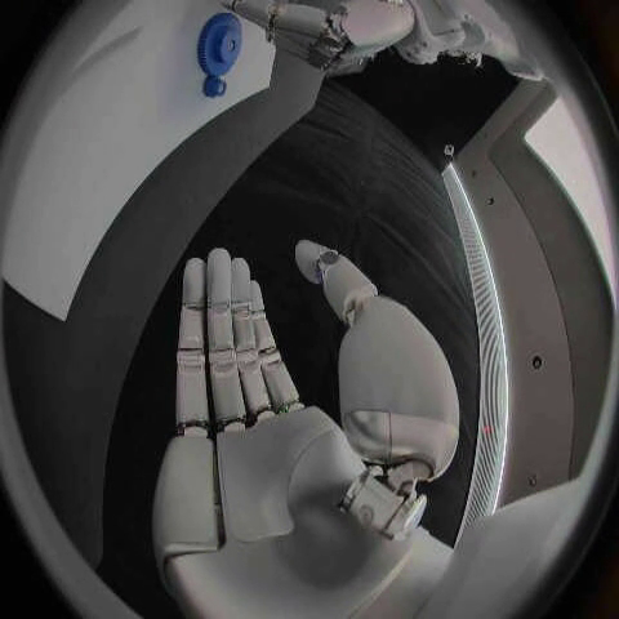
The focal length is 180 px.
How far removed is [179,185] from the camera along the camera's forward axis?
0.160 m

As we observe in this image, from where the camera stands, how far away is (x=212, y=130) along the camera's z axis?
0.533 ft

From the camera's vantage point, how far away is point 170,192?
0.151 metres

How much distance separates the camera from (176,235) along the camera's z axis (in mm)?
198

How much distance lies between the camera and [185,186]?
170 mm

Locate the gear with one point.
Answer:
[218, 45]

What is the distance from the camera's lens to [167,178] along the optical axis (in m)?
0.134
